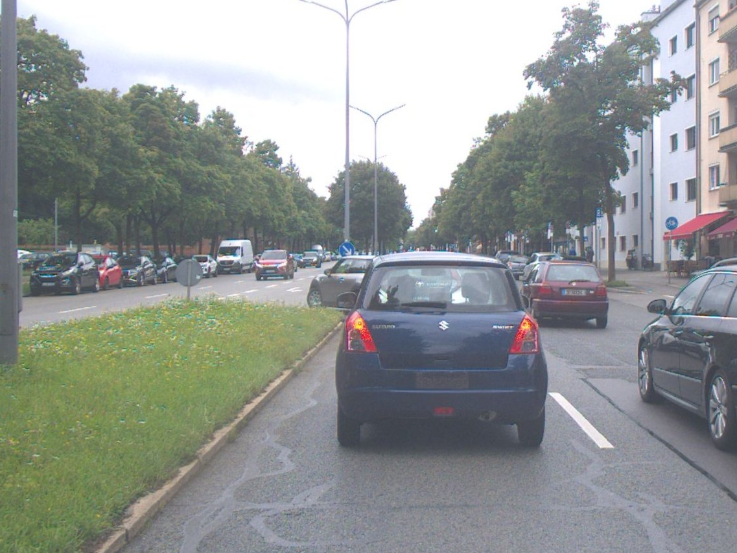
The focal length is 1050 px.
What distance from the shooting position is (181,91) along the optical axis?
230ft

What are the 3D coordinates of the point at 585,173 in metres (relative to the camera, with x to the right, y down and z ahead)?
(10.13, -4.59, 48.20)

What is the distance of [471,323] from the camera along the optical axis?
7842 mm

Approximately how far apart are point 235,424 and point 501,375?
2.27 m

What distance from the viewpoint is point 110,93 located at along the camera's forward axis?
5453cm

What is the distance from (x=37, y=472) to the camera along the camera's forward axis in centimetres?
624

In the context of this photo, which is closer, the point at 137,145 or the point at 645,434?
the point at 645,434

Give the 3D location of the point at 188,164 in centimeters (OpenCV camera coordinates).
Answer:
(-1160, -686, 6835)

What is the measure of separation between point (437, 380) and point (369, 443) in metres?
0.84

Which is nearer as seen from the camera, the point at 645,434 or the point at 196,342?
the point at 645,434

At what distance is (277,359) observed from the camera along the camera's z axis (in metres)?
12.5

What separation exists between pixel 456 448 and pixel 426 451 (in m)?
0.27

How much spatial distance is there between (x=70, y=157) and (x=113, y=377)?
35.4m

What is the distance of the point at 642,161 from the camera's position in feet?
235

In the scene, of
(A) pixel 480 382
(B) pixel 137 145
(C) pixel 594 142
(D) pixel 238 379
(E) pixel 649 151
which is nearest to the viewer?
(A) pixel 480 382

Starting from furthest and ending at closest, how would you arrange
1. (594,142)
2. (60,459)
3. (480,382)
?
1. (594,142)
2. (480,382)
3. (60,459)

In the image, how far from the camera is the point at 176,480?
6626 mm

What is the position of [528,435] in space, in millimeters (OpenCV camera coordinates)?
(1282, 1216, 8348)

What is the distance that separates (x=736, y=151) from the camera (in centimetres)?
5333

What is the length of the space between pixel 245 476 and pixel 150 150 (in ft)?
184

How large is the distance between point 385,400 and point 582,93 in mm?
38982

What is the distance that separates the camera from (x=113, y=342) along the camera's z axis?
14.3 meters

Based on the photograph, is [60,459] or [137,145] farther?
[137,145]
